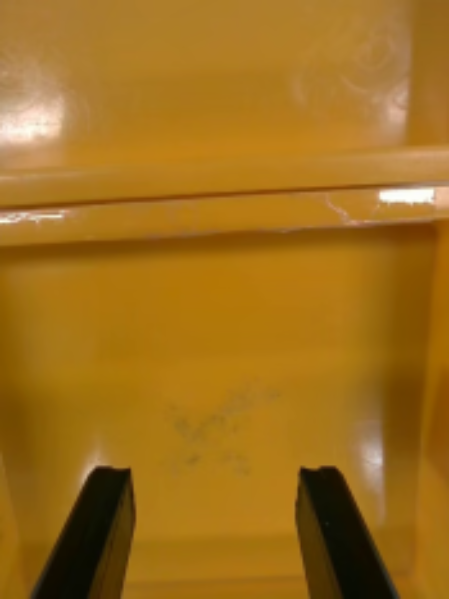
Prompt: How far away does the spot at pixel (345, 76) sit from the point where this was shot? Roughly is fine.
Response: Looks like 208 mm.

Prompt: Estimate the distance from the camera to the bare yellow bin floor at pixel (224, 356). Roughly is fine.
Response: About 246 mm.

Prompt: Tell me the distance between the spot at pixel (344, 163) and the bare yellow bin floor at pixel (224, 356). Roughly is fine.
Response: Somewhere around 140 mm.

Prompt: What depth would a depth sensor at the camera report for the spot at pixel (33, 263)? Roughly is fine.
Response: Its depth is about 231 mm.

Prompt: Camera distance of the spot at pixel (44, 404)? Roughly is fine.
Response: The spot at pixel (44, 404) sits about 254 mm away.

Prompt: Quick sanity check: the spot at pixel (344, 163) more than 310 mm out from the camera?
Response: No.

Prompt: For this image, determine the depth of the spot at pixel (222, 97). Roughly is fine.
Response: The spot at pixel (222, 97) sits about 210 mm away.

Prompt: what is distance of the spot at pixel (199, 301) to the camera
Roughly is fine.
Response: 237 mm from the camera.

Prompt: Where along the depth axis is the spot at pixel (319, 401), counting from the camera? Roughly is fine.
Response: 254 mm or so.

